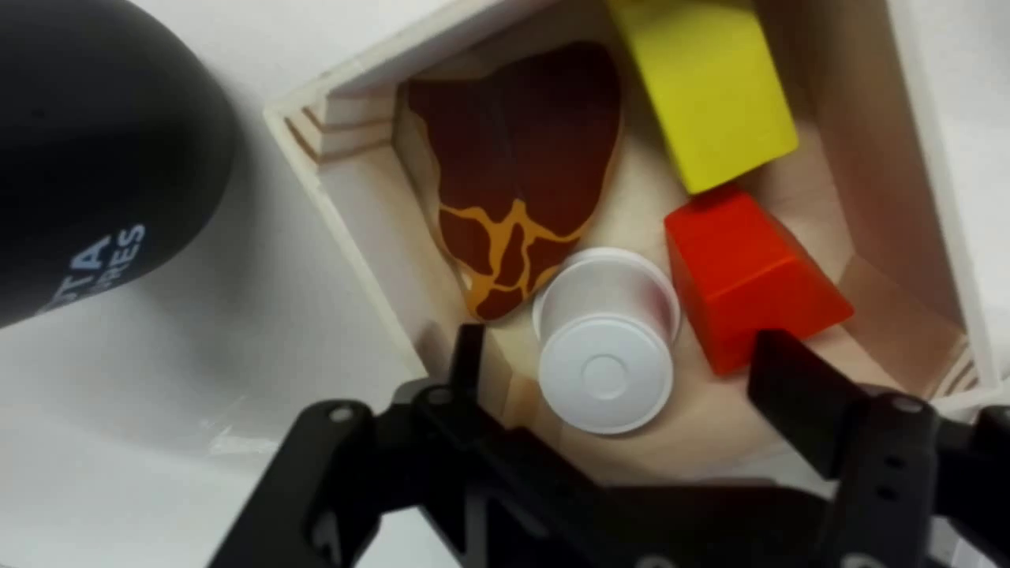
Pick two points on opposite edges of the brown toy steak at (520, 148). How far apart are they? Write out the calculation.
Physical size ≈ 6.3 cm
Edges: (502, 68), (551, 275)
Size in the image = sqrt((551 - 502)^2 + (275 - 68)^2) = 213 px
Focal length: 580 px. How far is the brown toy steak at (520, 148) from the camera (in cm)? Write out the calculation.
Distance = focal length * physical size / size in the image = 580 * 6.3 / 213 = 17.2 cm
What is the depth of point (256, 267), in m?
0.218
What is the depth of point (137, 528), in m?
0.280
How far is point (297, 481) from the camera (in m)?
0.093
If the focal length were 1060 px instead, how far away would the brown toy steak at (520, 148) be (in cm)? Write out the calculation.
Distance = focal length * physical size / size in the image = 1060 * 6.3 / 213 = 31.4 cm
